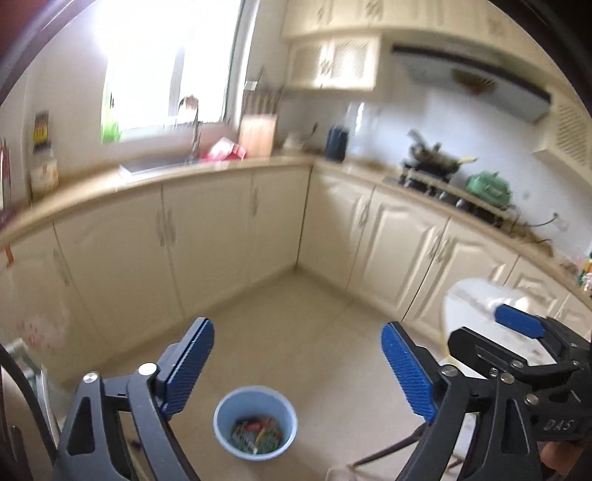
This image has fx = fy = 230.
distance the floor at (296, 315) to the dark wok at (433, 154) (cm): 111
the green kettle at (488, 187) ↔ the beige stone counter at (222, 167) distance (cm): 117
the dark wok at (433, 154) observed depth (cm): 92
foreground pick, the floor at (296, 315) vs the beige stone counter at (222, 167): beige stone counter
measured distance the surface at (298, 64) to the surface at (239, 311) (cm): 178
